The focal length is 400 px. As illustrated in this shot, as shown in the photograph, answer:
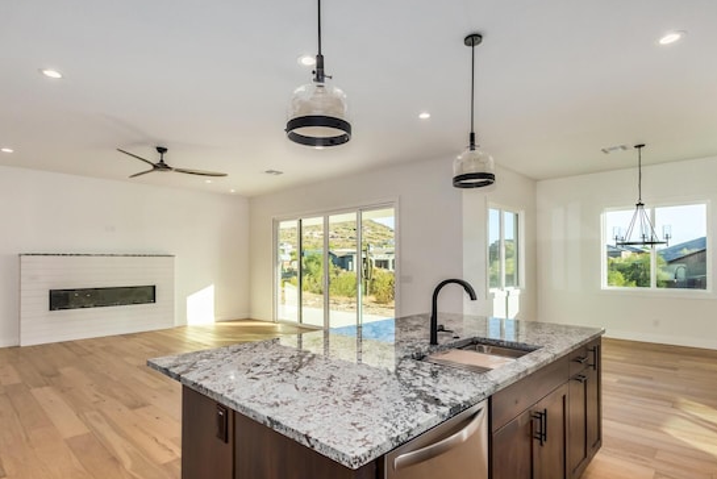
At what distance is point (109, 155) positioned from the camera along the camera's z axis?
5.39m

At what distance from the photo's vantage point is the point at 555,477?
77.1 inches

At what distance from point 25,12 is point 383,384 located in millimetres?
2807

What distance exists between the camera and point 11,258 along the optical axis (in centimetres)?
609

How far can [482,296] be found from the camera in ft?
18.5

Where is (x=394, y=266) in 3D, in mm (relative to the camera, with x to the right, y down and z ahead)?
(545, 416, 6153)

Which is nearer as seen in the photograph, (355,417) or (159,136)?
(355,417)

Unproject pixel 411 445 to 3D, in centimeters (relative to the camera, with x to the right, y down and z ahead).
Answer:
(15, 57, 111)

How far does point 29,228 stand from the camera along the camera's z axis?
6252 mm

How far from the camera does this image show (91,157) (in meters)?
5.46

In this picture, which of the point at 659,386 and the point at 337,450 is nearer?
the point at 337,450

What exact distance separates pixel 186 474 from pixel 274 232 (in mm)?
6838

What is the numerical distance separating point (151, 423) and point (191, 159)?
11.9ft

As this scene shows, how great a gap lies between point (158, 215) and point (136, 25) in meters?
5.80

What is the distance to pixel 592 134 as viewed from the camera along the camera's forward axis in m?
4.59

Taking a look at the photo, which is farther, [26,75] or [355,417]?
[26,75]

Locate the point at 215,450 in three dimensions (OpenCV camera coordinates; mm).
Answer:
(-524, 772, 1457)

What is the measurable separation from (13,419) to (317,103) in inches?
144

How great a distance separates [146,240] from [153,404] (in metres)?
4.67

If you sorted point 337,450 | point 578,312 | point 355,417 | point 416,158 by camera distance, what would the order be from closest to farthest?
point 337,450 → point 355,417 → point 416,158 → point 578,312

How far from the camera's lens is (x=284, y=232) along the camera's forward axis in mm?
8195

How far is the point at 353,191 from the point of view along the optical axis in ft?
21.9

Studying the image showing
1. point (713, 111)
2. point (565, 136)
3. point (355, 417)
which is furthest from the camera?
point (565, 136)
